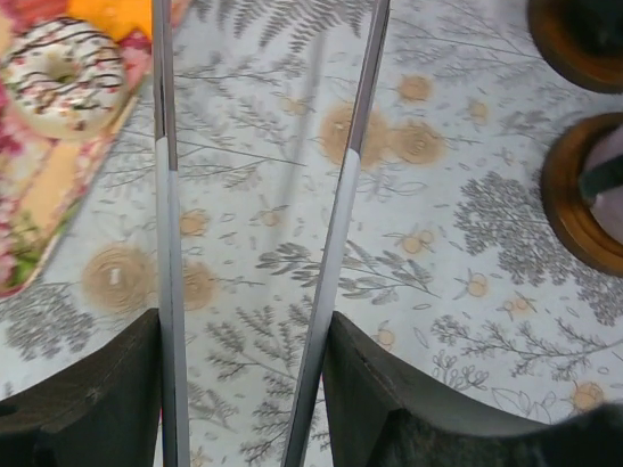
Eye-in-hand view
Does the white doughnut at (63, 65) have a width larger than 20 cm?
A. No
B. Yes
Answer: A
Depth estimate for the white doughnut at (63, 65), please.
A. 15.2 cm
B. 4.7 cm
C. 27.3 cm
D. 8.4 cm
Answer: C
